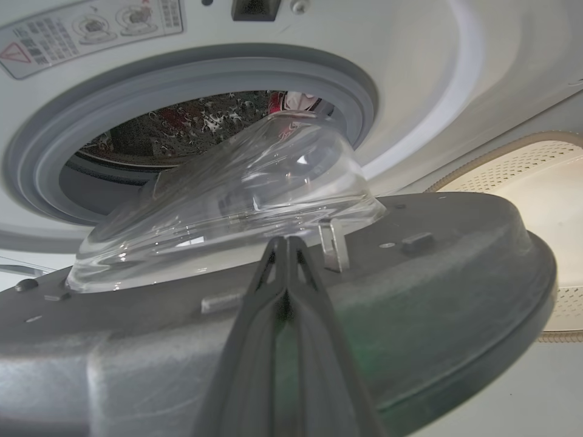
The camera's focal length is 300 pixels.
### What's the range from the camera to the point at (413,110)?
9.8 inches

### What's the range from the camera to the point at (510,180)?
14.0 inches

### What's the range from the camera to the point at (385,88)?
8.5 inches

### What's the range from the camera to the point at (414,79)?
8.2 inches

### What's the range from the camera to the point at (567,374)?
15.8 inches

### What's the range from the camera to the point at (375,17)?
6.0 inches

